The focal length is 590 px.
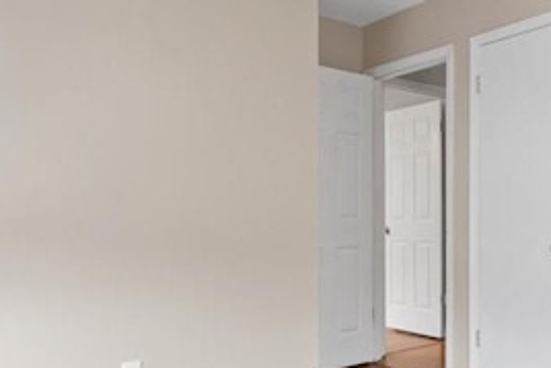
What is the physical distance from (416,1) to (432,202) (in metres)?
1.93

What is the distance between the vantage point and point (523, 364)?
3001mm

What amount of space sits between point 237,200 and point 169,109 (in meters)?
0.53

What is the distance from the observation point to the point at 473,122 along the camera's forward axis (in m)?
3.34

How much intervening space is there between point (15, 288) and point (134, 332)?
1.67 ft

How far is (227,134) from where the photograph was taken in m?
3.00

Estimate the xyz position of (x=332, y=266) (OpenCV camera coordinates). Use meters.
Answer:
(0.40, 0.57, 4.00)

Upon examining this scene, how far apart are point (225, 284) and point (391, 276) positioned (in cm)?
295

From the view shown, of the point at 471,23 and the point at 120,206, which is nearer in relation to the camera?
the point at 120,206

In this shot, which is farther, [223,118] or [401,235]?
[401,235]

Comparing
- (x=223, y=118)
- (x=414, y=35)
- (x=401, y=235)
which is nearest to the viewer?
(x=223, y=118)

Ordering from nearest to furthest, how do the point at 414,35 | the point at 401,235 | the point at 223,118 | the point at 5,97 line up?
1. the point at 5,97
2. the point at 223,118
3. the point at 414,35
4. the point at 401,235

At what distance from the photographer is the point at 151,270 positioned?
2.77 m

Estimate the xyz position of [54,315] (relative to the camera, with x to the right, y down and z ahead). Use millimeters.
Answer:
(-877, 546, 2567)

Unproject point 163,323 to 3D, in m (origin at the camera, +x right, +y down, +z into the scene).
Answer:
(-0.49, 0.65, 2.79)

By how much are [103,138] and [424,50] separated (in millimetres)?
2077

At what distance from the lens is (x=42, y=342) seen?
100 inches

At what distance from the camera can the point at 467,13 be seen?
3.44m

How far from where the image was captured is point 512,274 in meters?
3.08

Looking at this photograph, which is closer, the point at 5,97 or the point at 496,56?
the point at 5,97

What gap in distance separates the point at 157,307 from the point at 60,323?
15.6 inches

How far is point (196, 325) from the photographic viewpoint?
2.86 m

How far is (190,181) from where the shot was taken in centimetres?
289
